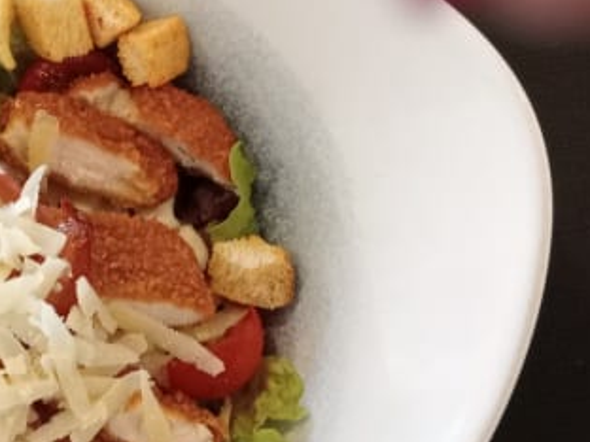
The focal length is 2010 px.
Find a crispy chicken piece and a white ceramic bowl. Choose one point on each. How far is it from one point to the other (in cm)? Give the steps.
Crispy chicken piece: pixel (86, 150), depth: about 49.7 cm
White ceramic bowl: pixel (333, 187), depth: about 48.8 cm
Gap in the image plane: about 6.1 cm
Depth gap = 49.7 - 48.8 = 0.9 cm
Straight-line distance = sqrt(gap in the image plane^2 + depth gap^2) = sqrt(6.1^2 + 0.9^2) = 6.2 cm
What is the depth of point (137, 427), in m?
0.484
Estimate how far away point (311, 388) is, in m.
0.494
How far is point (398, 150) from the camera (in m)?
0.475
